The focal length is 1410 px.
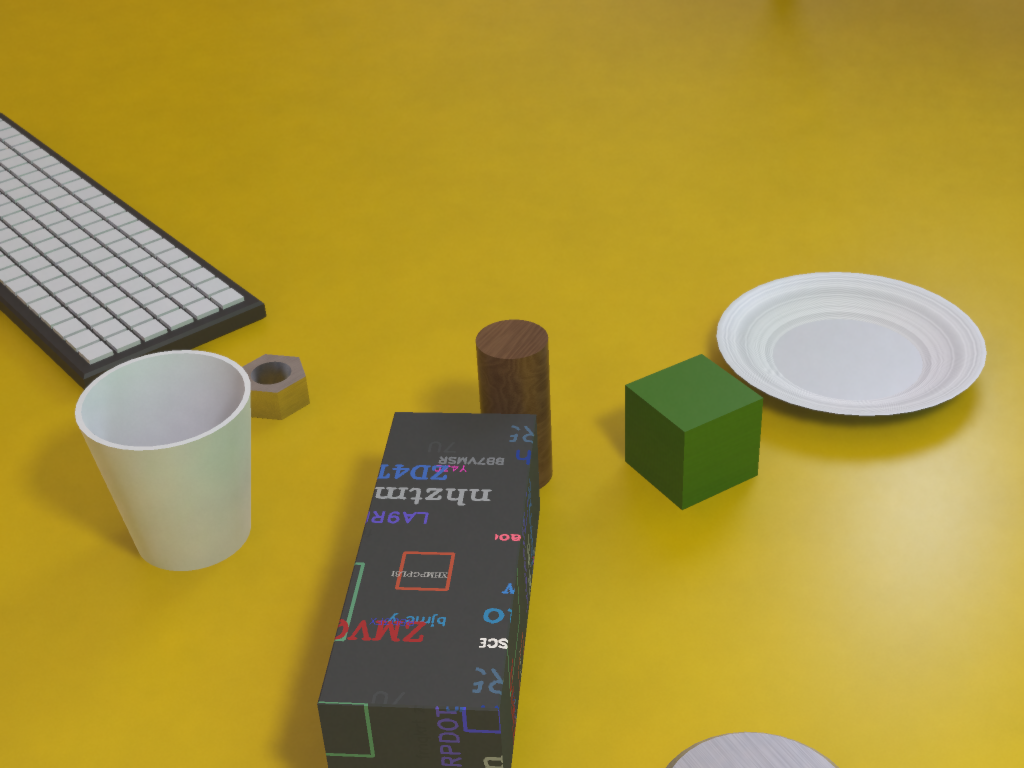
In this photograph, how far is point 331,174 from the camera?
3.667ft

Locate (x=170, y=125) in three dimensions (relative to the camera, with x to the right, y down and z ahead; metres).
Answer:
(-0.293, -0.222, 1.210)

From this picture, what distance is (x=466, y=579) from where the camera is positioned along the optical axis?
2.064ft

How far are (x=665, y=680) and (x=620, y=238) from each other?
0.43 m

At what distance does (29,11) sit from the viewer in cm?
146.4

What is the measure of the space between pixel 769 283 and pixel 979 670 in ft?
1.08

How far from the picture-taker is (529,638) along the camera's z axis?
2.252 ft

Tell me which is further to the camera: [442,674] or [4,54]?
[4,54]

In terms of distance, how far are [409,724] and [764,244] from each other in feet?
1.74

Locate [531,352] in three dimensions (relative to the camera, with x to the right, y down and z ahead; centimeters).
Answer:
(1.0, -1.6, 73.1)

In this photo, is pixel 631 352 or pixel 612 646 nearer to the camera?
pixel 612 646

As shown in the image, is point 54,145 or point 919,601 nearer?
point 919,601

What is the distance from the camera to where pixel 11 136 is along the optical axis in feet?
3.82

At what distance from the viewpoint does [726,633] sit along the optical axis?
683mm

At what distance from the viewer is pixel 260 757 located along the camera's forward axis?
2.074 feet

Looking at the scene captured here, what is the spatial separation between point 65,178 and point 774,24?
67.3 centimetres

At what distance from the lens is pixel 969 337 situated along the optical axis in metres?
0.86

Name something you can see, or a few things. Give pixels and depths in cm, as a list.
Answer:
- plate (851,343): 88.0 cm
- box (438,598): 62.0 cm
